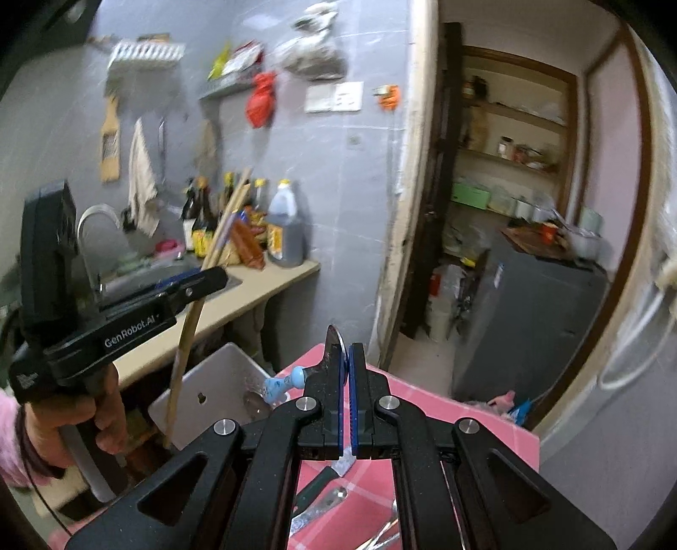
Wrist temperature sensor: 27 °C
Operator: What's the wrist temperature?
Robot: The wrist temperature is 27 °C.
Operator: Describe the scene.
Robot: This is a small kitchen with grey tiled walls, a sink and a counter holding several bottles. A pink surface with a knife and other utensils is in front of the gripper, and a person's hand holds another gripper device on the left. Through a doorway there are shelves and a grey cabinet-like appliance with items on top.
Operator: Measure the straight-line distance from the pink table at <468, 410> to the spot at <212, 381>. Measure in cm. Use a full sentence.
Robot: The real-world distance between the pink table at <468, 410> and the spot at <212, 381> is approximately 37.7 centimeters.
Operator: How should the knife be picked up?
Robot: Grip it by its black handle and keep the blade pointed away from people.
Operator: Tell me whether pixel <273, 372> is closer to the camera than pixel <377, 303>.
Robot: no
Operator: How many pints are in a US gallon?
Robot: Eight pints
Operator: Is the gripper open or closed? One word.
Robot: Closed
Operator: depth from camera for pixel <207, 181>
Measure in cm. Use a full sentence.
Robot: From where the picture was taken, pixel <207, 181> is about 69.1 centimeters away.
Operator: For the spot at <212, 381> and the pink table at <468, 410>, whose distance to the camera is larger? Use a full sentence.
Robot: Between the pink table at <468, 410> and the spot at <212, 381>, the one that lies farther from the camera is the pink table.
